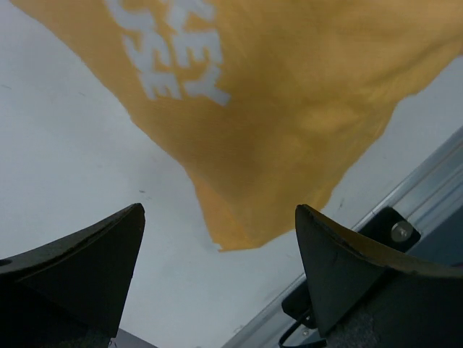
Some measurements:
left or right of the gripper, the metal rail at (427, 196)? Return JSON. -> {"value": "right"}
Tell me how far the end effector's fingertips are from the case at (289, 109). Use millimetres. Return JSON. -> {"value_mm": 165}
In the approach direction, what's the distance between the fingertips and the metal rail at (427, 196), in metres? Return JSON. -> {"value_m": 0.121}
